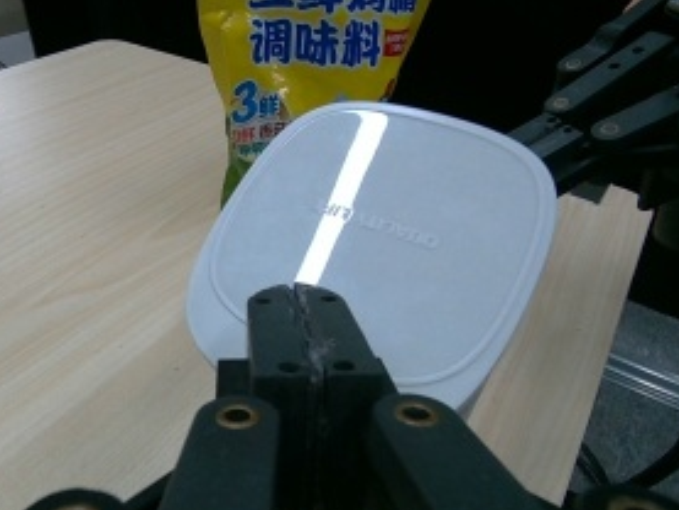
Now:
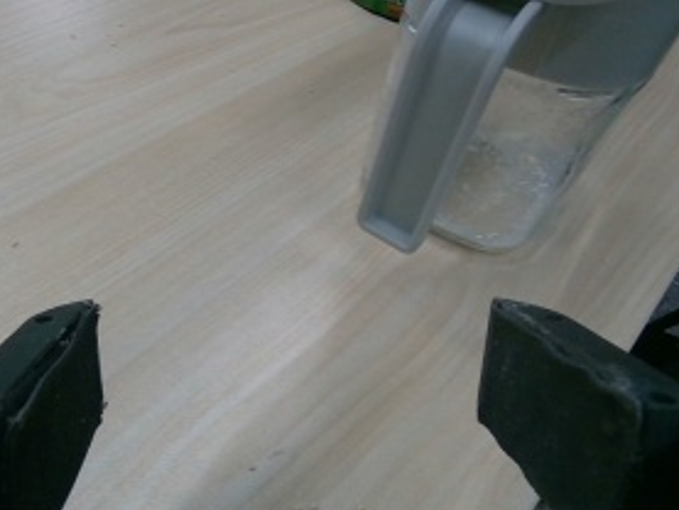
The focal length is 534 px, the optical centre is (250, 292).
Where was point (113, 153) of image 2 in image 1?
out of view
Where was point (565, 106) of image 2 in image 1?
hidden
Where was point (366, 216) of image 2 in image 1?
out of view
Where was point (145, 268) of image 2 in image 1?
out of view
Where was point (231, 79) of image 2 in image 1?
[97, 361]
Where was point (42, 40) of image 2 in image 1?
out of view
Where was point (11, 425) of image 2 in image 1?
on the gripper
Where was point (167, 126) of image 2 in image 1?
[24, 438]
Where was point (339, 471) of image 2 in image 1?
out of view
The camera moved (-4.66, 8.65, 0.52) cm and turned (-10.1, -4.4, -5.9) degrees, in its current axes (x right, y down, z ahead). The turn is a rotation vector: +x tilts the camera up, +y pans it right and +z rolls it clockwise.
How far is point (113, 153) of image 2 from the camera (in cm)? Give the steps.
Match in image 1: out of view, so can't triangulate
Depth ≈ 22.4 cm
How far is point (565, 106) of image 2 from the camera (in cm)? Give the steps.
Match in image 1: hidden, so can't triangulate
Depth ≈ 15.0 cm
